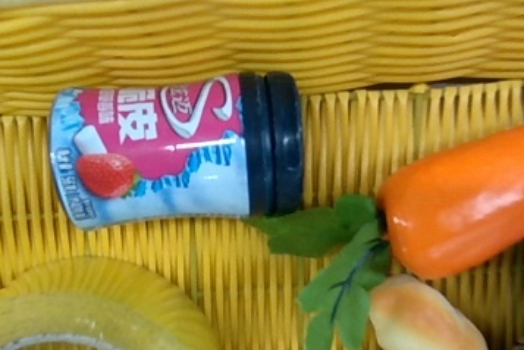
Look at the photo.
Taking the top-left corner as the origin, which would have the minimum y pixel coordinate, the tape or the strawberry-label bottle seen at x=170, y=144? the strawberry-label bottle
If you convert top-origin pixel y to y-up coordinates using y' = height - y, which has the larger y', the strawberry-label bottle seen at x=170, y=144 or the tape? the strawberry-label bottle
